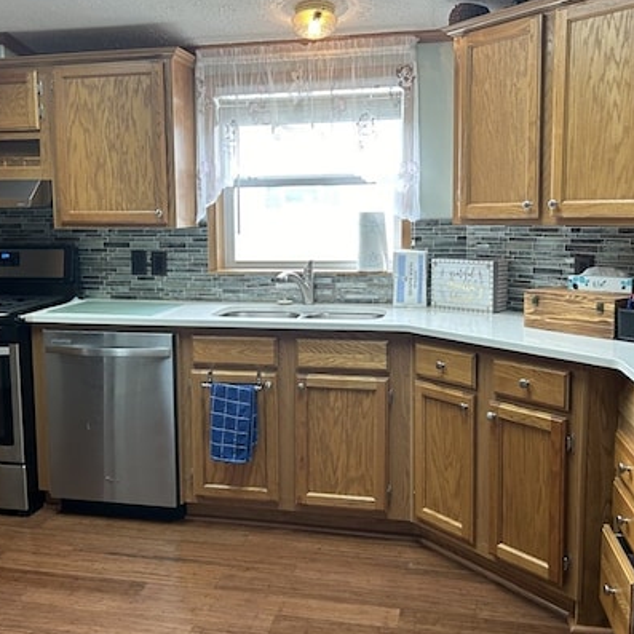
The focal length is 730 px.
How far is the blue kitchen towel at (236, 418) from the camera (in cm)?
305.1
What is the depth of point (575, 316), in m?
2.543
